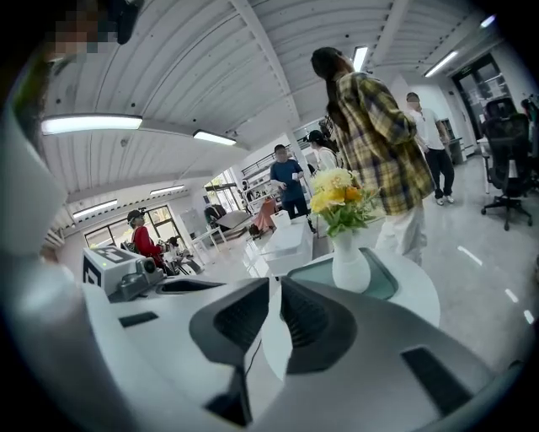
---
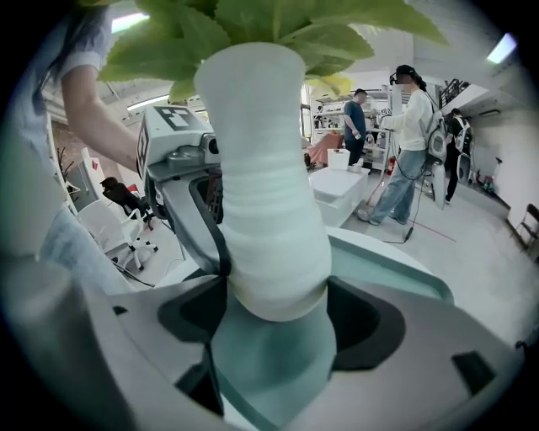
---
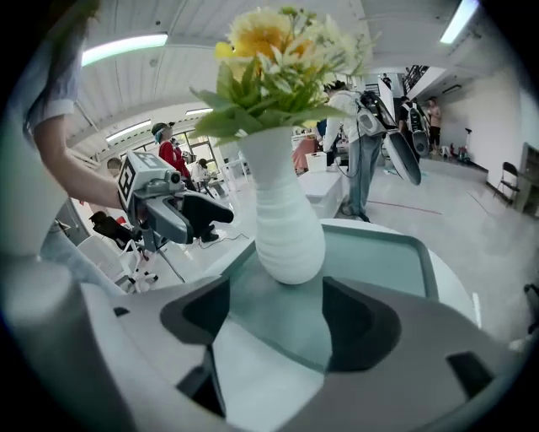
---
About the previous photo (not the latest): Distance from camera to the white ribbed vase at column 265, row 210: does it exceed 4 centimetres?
yes
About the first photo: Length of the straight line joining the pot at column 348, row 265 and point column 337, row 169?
22 centimetres
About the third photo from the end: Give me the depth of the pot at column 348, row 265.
27 centimetres
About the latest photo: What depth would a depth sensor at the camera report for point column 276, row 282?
20 centimetres
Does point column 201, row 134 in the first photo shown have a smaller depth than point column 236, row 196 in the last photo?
yes
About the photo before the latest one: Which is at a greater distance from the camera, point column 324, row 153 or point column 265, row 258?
point column 324, row 153
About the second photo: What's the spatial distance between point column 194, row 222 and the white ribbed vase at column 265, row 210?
5 centimetres
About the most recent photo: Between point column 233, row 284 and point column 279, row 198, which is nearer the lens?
point column 279, row 198
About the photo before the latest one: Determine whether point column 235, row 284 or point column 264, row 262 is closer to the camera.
point column 264, row 262
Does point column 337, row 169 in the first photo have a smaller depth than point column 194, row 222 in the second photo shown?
no
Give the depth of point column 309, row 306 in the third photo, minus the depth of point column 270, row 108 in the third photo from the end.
-226 centimetres
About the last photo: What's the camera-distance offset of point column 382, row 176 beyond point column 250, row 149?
196 centimetres
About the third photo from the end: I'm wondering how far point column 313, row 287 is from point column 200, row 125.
303 centimetres
